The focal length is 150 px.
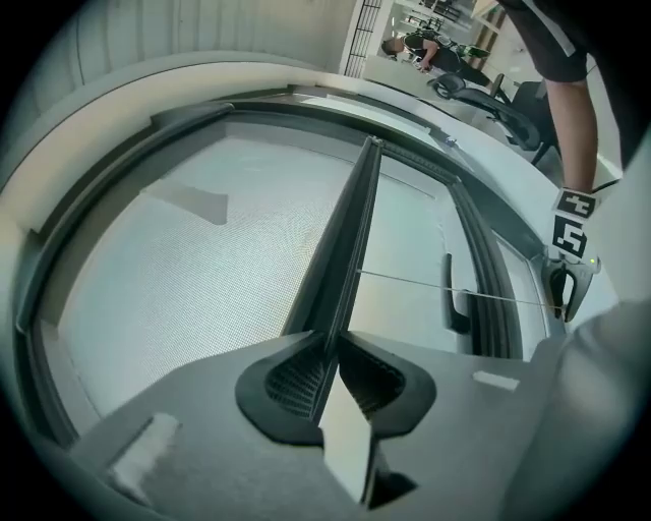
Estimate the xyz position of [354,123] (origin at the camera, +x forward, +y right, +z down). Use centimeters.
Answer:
(34.3, 7.7, -36.6)

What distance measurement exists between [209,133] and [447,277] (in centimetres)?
69.6

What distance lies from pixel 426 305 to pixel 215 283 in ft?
0.963

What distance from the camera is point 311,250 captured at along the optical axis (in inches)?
8.62

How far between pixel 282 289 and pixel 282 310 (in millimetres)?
26

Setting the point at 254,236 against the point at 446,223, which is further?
the point at 446,223

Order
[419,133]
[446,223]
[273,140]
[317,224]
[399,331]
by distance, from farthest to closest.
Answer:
1. [419,133]
2. [273,140]
3. [446,223]
4. [317,224]
5. [399,331]

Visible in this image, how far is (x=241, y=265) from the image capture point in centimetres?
18.8

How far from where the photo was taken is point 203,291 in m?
0.160

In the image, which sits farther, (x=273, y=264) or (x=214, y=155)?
(x=214, y=155)

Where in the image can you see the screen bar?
[346, 244]

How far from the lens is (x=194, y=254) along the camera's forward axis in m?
0.181

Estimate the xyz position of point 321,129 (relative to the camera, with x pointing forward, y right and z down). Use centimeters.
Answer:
(35.3, -1.3, -34.9)

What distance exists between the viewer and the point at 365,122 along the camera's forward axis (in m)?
0.335

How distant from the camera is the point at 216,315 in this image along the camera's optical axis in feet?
0.492

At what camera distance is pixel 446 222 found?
310mm

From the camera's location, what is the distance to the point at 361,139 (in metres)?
0.350

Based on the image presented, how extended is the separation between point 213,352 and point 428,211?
0.485m
